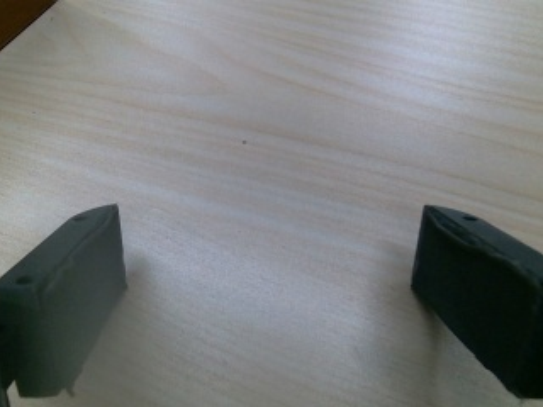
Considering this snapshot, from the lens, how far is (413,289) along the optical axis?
0.373 feet

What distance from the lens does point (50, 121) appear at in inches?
5.40

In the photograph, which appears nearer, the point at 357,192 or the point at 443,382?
the point at 443,382

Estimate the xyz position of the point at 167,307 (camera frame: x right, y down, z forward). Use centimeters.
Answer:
(-3.1, 3.1, 10.6)

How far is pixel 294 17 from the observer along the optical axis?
0.569 ft

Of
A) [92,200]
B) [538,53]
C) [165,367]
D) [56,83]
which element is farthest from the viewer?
[538,53]

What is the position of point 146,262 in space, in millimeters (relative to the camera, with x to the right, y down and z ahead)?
(-39, 18, 112)

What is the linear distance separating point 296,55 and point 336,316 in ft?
0.36

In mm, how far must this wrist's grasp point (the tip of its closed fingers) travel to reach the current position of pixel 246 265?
14

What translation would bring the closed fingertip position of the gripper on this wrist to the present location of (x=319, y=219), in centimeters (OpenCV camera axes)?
(1.7, -0.1, 1.1)

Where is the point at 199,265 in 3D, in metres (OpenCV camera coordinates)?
(-0.022, 0.019, 0.113)

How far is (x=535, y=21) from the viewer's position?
0.594 ft

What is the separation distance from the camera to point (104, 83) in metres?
0.15

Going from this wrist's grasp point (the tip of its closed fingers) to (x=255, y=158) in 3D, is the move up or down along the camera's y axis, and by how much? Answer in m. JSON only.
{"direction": "up", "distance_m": 0.023}

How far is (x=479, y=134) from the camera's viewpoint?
0.477 ft

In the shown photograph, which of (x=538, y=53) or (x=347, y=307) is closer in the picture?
(x=347, y=307)

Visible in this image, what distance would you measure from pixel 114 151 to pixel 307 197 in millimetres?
72

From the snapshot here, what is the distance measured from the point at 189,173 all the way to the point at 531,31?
0.17m

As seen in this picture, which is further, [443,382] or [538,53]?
[538,53]

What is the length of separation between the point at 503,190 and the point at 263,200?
0.270ft

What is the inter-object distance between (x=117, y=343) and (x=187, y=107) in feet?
0.29

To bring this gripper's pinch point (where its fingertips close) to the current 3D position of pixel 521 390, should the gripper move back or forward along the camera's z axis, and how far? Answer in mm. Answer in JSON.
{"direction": "back", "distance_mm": 43}

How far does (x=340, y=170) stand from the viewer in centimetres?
13.3

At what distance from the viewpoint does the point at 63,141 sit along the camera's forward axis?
0.435 feet

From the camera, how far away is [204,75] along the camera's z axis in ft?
0.50

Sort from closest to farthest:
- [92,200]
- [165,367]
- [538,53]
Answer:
[165,367], [92,200], [538,53]

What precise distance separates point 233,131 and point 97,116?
2.14 inches
